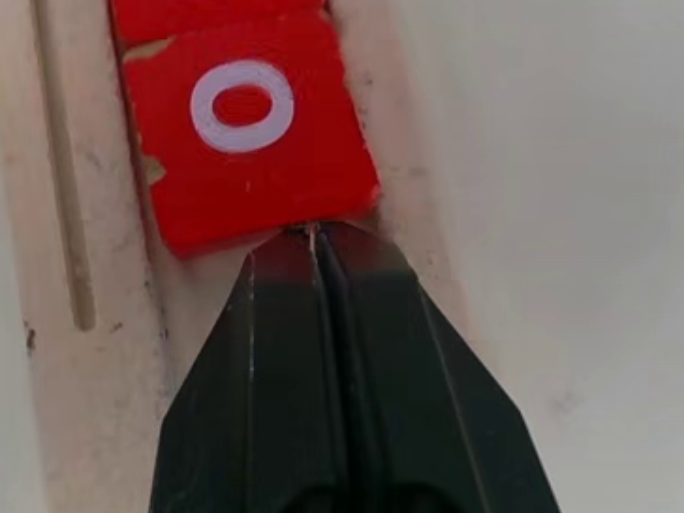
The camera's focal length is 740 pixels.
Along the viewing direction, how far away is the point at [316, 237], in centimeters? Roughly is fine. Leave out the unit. 10
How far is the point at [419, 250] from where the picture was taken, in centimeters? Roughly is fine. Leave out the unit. 11
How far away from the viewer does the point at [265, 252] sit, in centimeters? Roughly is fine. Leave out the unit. 9
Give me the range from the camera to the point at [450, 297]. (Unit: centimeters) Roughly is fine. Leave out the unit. 11
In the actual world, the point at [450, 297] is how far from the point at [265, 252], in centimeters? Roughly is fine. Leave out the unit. 3
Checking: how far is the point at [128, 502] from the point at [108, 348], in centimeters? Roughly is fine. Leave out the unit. 2
